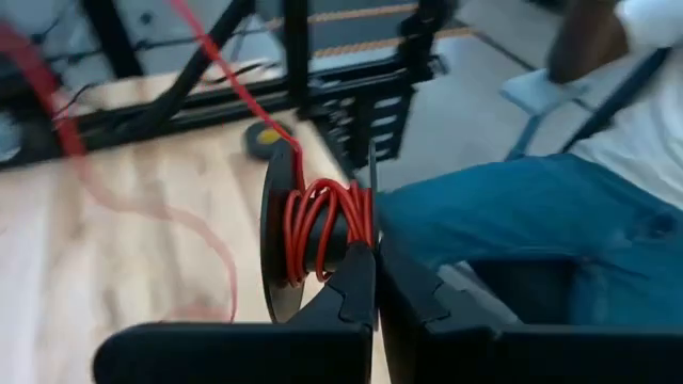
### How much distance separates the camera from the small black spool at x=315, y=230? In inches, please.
4.8 inches

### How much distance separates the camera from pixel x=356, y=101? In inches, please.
25.0 inches

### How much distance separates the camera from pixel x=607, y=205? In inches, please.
24.8 inches

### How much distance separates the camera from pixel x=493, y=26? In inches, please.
105.8 inches

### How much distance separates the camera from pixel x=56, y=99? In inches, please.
18.2 inches

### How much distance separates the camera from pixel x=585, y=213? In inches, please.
24.5 inches

